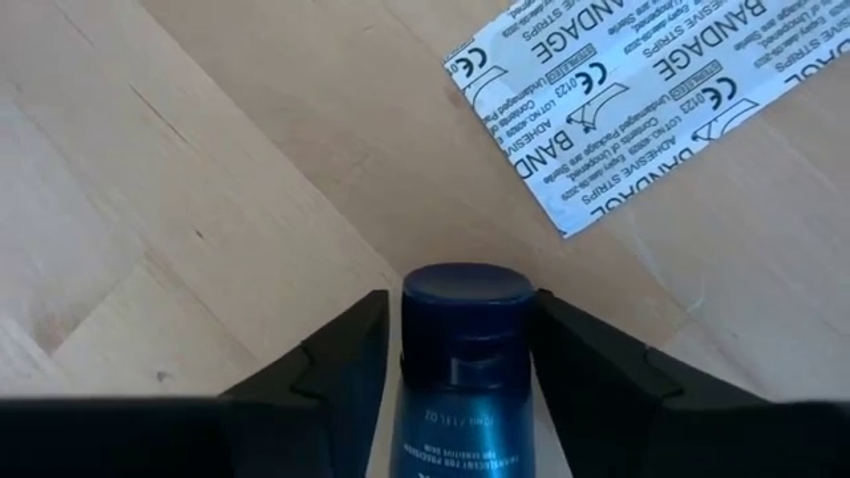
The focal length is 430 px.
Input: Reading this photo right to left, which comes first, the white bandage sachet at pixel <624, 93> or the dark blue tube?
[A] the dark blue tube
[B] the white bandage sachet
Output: B
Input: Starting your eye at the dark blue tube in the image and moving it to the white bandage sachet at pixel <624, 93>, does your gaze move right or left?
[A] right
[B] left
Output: A
